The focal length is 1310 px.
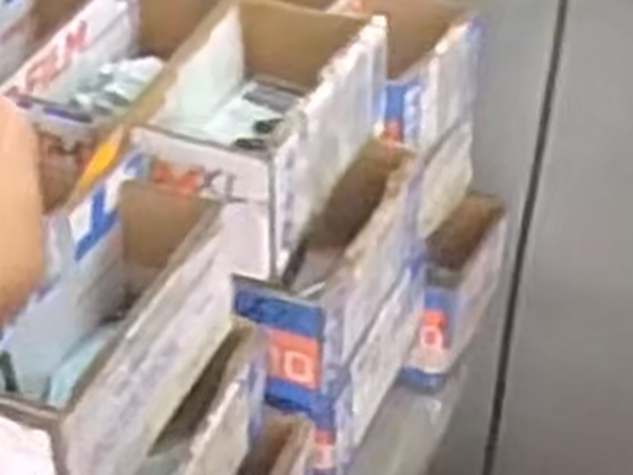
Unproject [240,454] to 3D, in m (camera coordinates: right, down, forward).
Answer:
(-0.038, 0.109, 0.659)

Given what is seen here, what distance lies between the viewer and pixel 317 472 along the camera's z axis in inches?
29.71

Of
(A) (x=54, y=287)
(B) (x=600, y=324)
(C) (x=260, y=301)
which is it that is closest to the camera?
(A) (x=54, y=287)

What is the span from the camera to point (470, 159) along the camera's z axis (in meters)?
1.007

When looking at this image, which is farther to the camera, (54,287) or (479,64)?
(479,64)

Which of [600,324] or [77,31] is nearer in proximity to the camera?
[77,31]

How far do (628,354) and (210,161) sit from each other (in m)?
0.445

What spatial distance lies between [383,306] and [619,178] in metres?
0.231

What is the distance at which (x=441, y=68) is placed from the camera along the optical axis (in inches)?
33.92

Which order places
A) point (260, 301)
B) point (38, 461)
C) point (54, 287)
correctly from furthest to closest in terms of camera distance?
point (260, 301) → point (54, 287) → point (38, 461)

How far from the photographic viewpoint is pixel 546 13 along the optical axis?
36.17 inches

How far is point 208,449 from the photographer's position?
60.9 cm

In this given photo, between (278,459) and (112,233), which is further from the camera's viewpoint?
(278,459)

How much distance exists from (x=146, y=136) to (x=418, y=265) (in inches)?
9.66

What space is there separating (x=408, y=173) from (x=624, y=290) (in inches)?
10.69

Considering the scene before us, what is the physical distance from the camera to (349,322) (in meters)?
0.715

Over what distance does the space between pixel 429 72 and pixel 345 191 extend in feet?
0.387

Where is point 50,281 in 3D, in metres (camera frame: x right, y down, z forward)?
(-0.117, 0.019, 0.573)

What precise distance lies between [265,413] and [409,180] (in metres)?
0.162

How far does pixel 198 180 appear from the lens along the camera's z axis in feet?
2.140

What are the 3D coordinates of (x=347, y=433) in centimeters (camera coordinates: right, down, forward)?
(1.8, 11.6, 77.5)

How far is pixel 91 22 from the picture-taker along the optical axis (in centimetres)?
74.3

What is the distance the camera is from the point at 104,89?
754 millimetres
